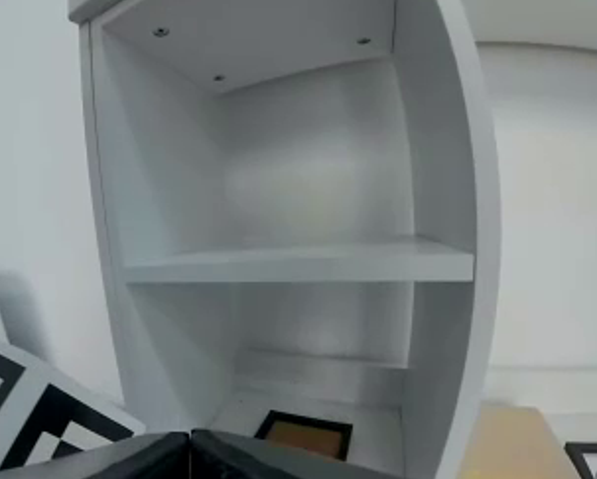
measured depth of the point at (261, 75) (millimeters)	398
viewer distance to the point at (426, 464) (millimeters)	211
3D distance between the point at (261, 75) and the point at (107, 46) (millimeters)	219
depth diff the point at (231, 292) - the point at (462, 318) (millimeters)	251
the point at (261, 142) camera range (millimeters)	438
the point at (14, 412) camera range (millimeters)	59
